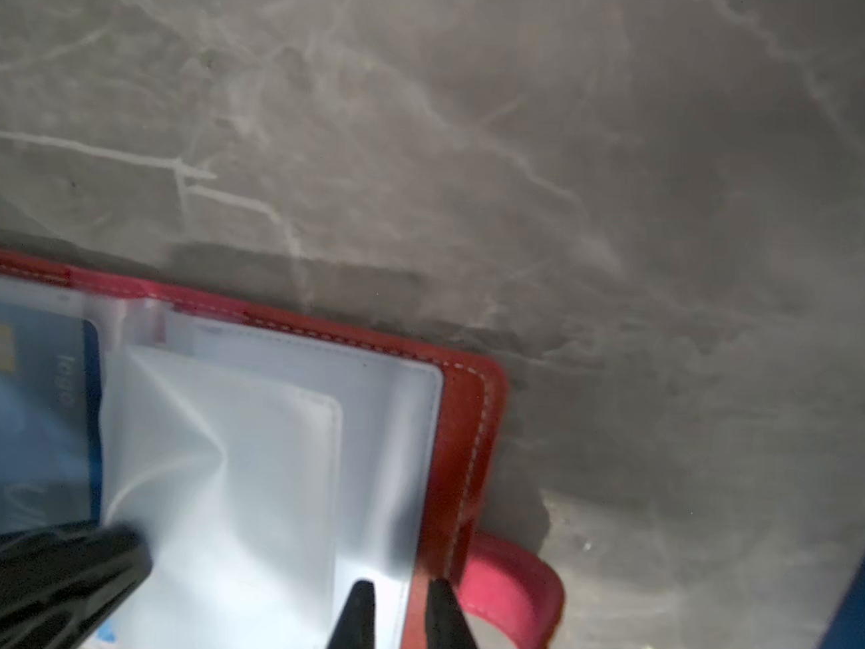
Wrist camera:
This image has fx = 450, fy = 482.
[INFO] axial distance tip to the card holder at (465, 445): 1.8 cm.
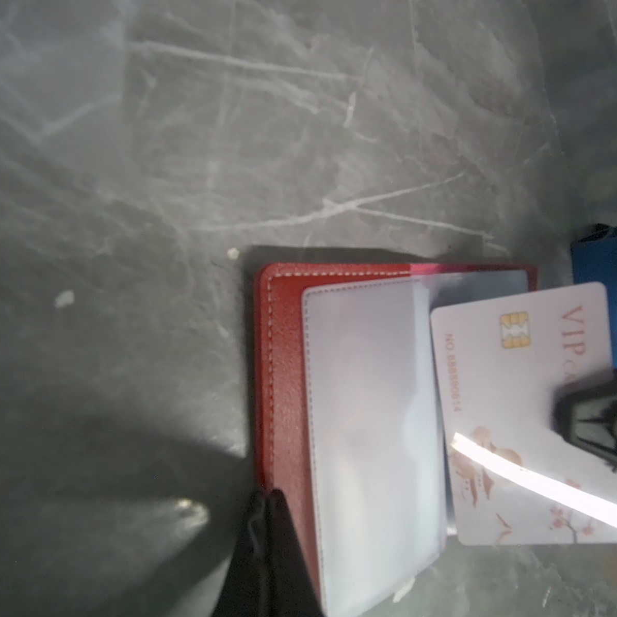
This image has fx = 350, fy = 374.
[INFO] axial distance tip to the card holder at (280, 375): 1.4 cm.
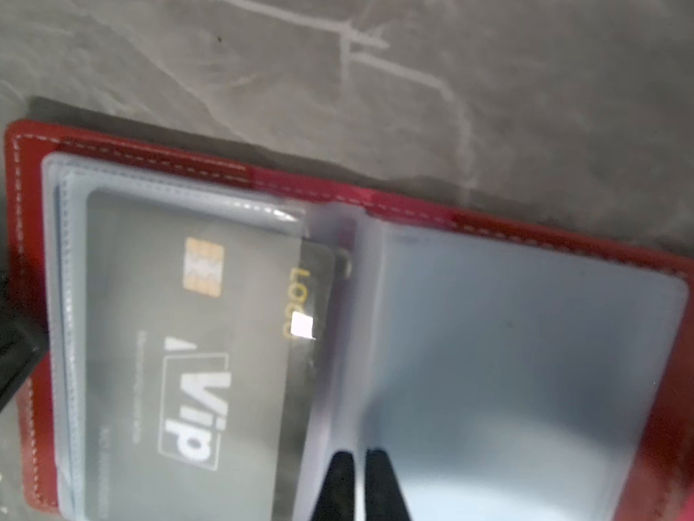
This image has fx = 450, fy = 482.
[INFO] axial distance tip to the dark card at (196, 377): 1.7 cm.
